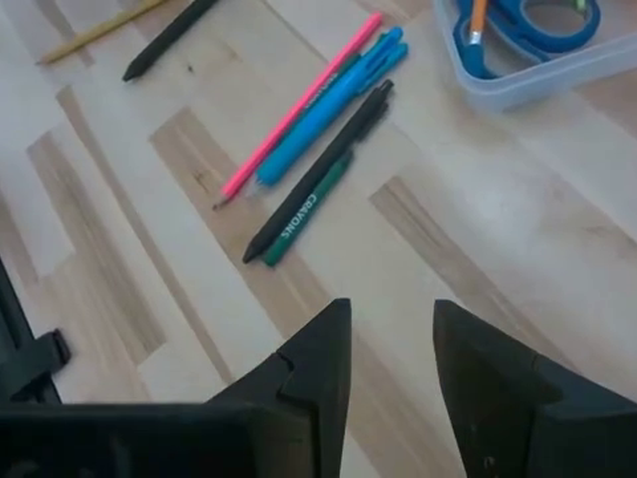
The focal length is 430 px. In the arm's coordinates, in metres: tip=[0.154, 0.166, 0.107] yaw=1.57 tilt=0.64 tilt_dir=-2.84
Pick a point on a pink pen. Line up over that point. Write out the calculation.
Pink pen: at (284, 124)
Spot straight below the gripper: (423, 335)
Gap right in the image ≈ -0.084 m
Gap up in the image ≈ 0.136 m
Image right, in the arm's axes = (cos(yaw), sin(yaw)) = (cos(1.57), sin(1.57)) = (0.001, 1.000)
Image up, in the arm's axes = (-sin(yaw), cos(yaw)) = (-1.000, 0.001)
Move = gap right × image right + gap up × image up = -0.084 × (0.001, 1.000) + 0.136 × (-1.000, 0.001) = (-0.136, -0.084) m
New position = tip + move = (0.154, 0.166) + (-0.136, -0.084) = (0.018, 0.082) m
Length of the move = √((-0.136)² + (-0.084)²) = 0.160 m
Lined up before moving (within 0.02 m)? 0.160 ≥ 0.02, so no
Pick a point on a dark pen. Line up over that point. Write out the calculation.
Dark pen: at (321, 173)
Spot straight below the gripper: (423, 335)
Gap right in the image ≈ -0.057 m
Gap up in the image ≈ 0.098 m
Image right, in the arm's axes = (cos(yaw), sin(yaw)) = (cos(1.57), sin(1.57)) = (0.001, 1.000)
Image up, in the arm's axes = (-sin(yaw), cos(yaw)) = (-1.000, 0.001)
Move = gap right × image right + gap up × image up = -0.057 × (0.001, 1.000) + 0.098 × (-1.000, 0.001) = (-0.098, -0.057) m
New position = tip + move = (0.154, 0.166) + (-0.098, -0.057) = (0.056, 0.109) m
Length of the move = √((-0.098)² + (-0.057)²) = 0.113 m
Lined up before moving (within 0.02 m)? 0.113 ≥ 0.02, so no
